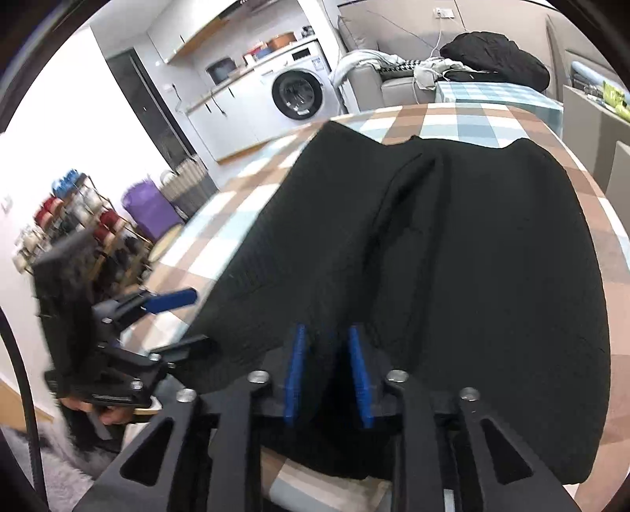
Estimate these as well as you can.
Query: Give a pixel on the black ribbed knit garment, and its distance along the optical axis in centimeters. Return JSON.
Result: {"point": [473, 256], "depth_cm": 16}
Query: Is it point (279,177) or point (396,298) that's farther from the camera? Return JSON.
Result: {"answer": "point (279,177)"}
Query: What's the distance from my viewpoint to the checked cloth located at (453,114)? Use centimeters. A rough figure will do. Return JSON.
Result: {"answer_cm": 35}
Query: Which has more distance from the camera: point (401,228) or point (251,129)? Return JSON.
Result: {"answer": "point (251,129)"}
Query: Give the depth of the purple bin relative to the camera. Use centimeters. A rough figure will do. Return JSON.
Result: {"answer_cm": 125}
